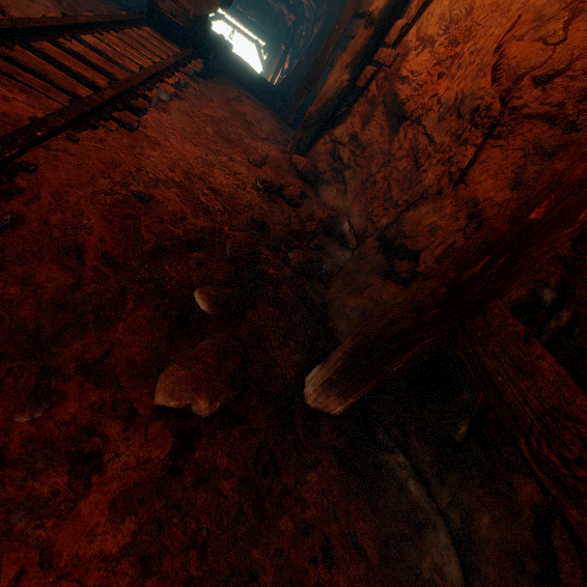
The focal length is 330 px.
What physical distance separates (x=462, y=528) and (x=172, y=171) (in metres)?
2.73

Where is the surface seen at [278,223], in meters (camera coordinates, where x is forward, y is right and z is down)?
(3.11, -0.14, -0.67)

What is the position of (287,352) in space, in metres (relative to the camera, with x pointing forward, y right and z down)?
(2.00, -0.03, 0.35)

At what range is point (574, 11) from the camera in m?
1.97

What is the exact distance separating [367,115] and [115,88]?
110 inches

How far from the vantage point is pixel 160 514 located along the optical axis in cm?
112

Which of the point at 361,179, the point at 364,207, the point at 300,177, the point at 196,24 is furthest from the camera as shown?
the point at 196,24

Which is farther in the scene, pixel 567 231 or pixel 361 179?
pixel 361 179

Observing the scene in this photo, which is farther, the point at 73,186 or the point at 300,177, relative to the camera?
the point at 300,177

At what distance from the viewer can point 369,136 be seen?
399cm

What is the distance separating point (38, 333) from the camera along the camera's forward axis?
52.6 inches

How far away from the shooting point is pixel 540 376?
1069mm

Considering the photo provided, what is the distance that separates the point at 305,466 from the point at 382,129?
12.1 ft

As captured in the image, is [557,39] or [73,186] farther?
[557,39]

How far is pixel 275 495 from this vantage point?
1.41 meters

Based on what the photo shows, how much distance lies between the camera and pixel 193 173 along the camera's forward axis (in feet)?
8.67

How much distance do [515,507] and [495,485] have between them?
4.4 inches

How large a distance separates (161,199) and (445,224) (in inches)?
75.0

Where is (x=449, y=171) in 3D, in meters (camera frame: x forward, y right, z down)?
(2.60, 1.24, -0.97)

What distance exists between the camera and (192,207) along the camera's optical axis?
2.24 metres

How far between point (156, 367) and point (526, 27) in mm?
3160

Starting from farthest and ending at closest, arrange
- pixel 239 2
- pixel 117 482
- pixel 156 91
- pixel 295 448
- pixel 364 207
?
pixel 239 2, pixel 364 207, pixel 156 91, pixel 295 448, pixel 117 482

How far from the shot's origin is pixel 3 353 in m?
1.21
